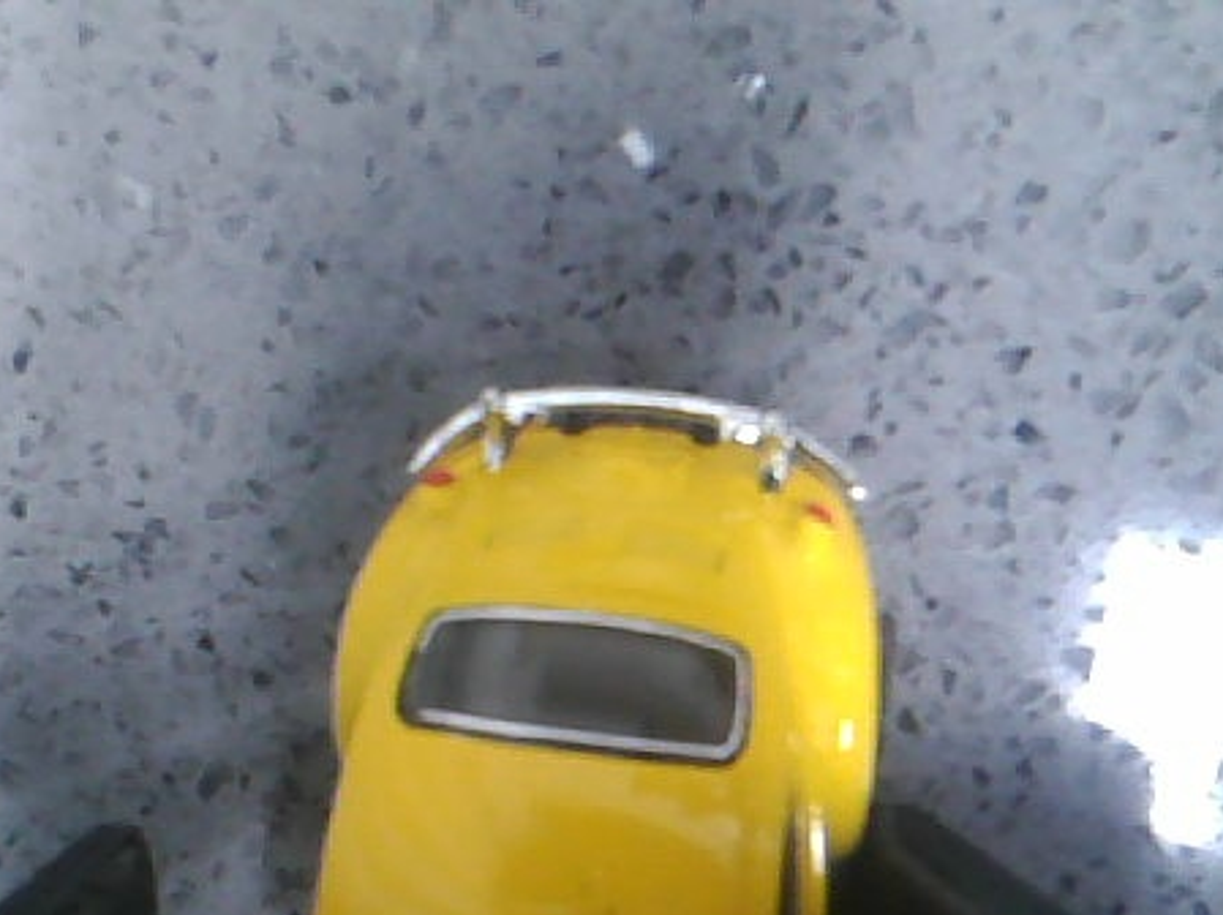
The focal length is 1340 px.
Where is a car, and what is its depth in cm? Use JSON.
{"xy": [606, 706], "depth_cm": 9.0}
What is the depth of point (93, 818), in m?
0.14
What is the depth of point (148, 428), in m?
0.14
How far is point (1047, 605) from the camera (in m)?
0.12
